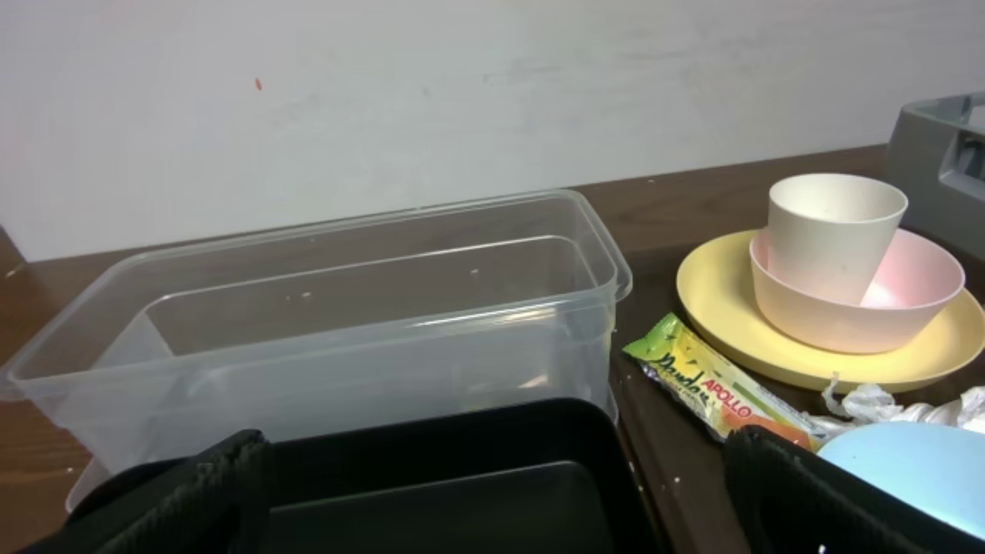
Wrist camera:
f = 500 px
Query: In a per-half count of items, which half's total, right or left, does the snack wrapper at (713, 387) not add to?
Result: left
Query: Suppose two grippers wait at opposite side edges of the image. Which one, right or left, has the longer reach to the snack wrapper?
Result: left
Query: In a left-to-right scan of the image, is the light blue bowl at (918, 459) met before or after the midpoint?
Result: after
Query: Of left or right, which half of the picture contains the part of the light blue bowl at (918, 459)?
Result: right
